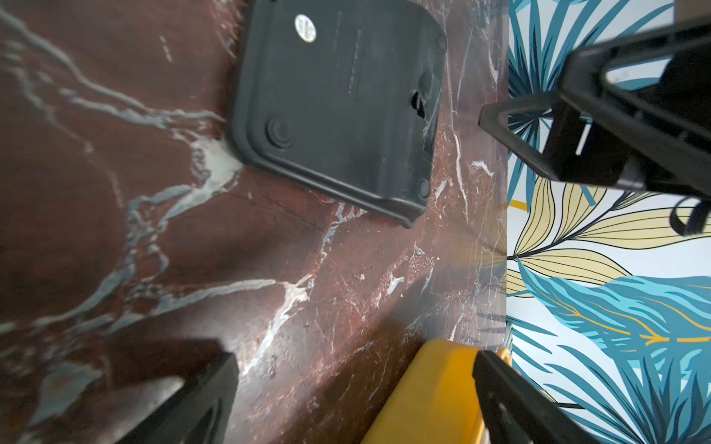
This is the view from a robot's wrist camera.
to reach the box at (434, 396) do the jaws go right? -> yep
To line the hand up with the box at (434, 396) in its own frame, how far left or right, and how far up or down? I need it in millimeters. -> 54 to the right / 89 down
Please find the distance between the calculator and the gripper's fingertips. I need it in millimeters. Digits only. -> 102
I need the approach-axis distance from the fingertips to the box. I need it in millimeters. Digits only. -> 39
